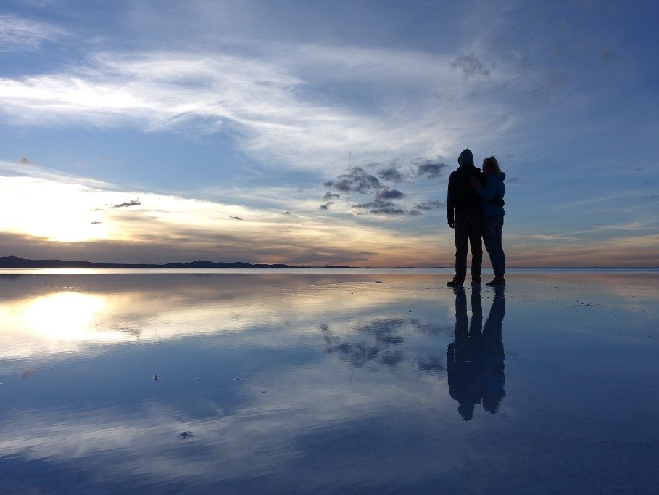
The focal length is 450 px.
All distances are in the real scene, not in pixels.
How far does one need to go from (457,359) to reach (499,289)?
7.32 meters

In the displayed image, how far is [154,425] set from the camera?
7.07 feet

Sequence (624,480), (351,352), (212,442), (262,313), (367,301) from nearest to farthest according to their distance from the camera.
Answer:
(624,480) → (212,442) → (351,352) → (262,313) → (367,301)

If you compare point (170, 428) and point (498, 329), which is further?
point (498, 329)

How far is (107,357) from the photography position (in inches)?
146

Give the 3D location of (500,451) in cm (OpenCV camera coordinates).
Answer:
(68, 81, 177)

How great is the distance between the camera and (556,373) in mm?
2960

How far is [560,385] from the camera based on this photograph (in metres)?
2.67

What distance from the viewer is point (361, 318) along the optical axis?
571 cm

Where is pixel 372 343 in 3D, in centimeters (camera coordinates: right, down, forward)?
(39, 87, 405)

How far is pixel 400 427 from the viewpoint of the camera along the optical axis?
2053 millimetres

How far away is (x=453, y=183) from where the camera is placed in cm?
1092

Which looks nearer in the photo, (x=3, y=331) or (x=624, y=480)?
(x=624, y=480)

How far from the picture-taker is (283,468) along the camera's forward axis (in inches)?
66.6

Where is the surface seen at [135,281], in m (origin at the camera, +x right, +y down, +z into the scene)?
(-7.78, 1.39, 17.75)

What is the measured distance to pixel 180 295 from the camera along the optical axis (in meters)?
10.0

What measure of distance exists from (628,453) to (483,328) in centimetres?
311

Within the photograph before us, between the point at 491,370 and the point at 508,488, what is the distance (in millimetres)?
1602

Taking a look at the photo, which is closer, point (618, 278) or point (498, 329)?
point (498, 329)

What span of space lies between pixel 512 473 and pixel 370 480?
51 centimetres

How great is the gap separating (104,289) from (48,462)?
41.5 feet

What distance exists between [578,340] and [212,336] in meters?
3.47

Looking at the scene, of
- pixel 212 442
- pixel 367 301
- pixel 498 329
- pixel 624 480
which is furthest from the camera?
pixel 367 301
